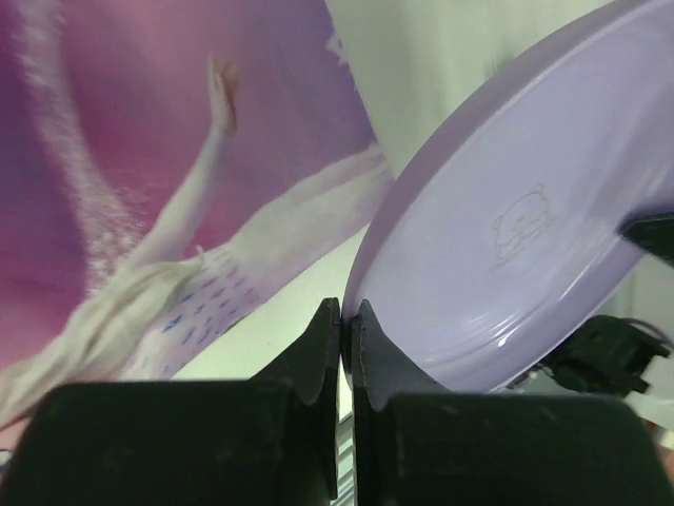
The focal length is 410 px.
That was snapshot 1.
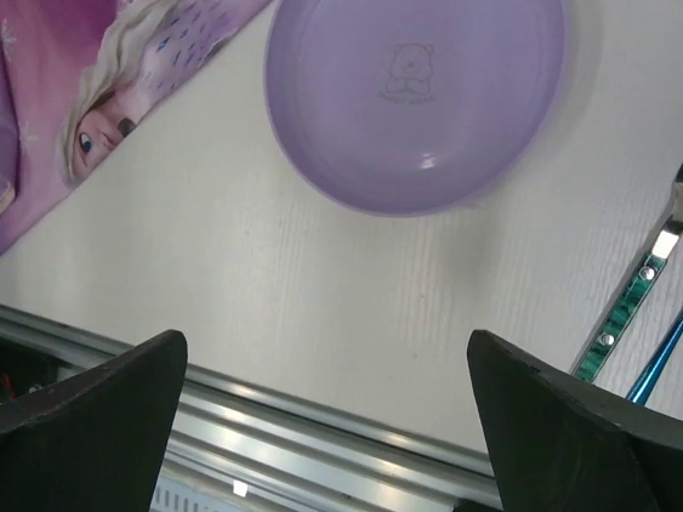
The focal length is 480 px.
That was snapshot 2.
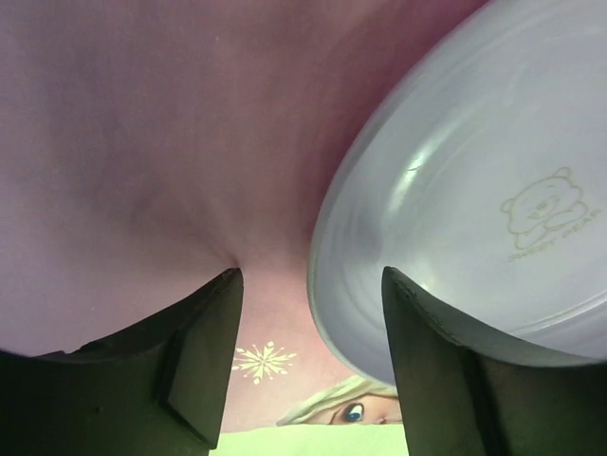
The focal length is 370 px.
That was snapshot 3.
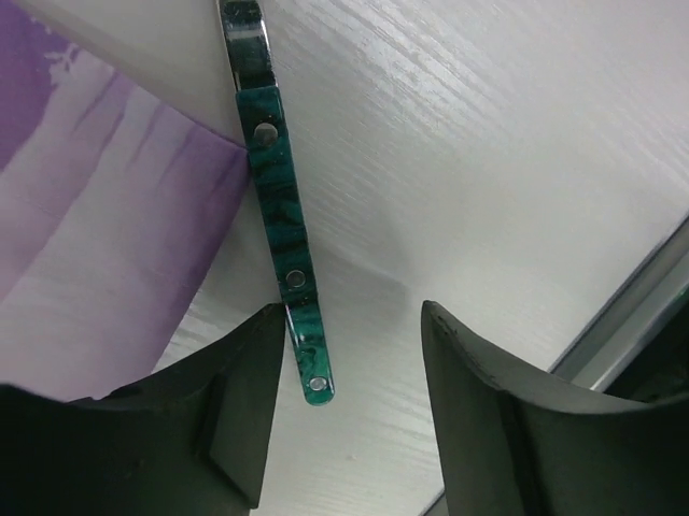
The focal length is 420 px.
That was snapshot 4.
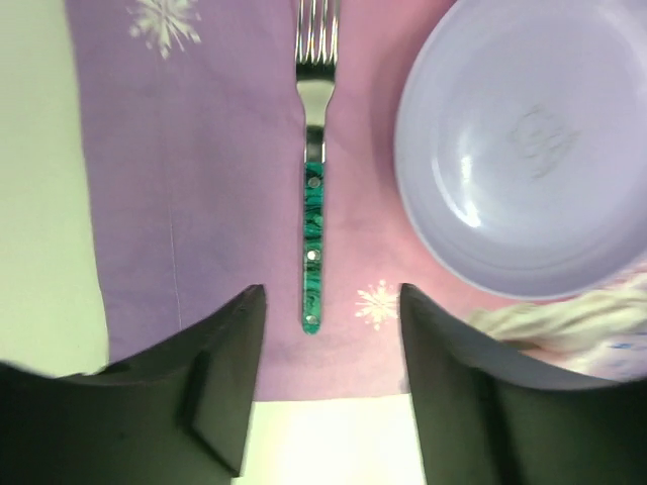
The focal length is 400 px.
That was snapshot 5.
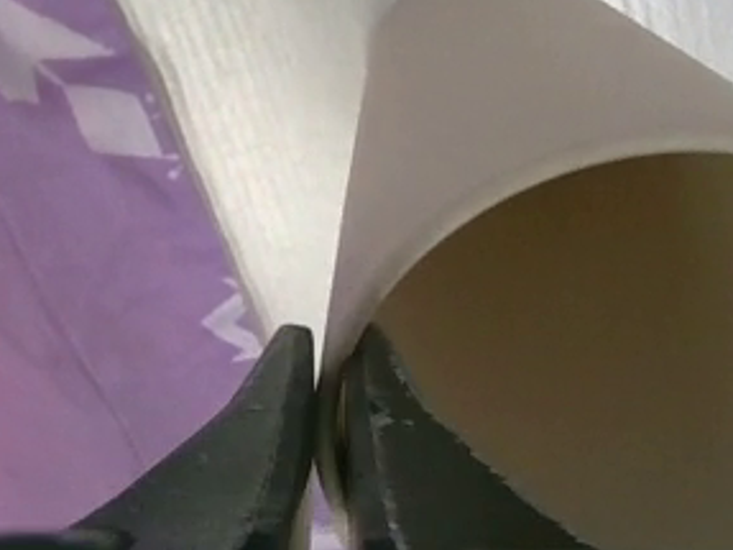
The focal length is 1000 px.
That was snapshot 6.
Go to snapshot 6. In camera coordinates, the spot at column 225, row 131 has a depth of 244 millimetres.
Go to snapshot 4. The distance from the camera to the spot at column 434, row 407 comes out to 123 millimetres.
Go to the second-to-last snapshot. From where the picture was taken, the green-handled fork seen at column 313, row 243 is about 251 millimetres away.
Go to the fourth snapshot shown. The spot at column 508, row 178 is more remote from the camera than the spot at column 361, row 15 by 30 millimetres.
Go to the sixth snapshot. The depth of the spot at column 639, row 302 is 201 millimetres.
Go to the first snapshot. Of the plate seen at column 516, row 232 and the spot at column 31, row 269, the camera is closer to the plate seen at column 516, row 232.
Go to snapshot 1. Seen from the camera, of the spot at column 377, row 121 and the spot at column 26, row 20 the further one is the spot at column 377, row 121.
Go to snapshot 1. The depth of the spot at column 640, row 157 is 188 millimetres.
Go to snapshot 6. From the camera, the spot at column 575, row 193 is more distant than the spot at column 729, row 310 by 53 millimetres.
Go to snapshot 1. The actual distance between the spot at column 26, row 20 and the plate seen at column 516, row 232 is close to 252 millimetres.
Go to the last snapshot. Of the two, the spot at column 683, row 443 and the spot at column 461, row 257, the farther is the spot at column 461, row 257.
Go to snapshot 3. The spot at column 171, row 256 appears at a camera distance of 142 millimetres.
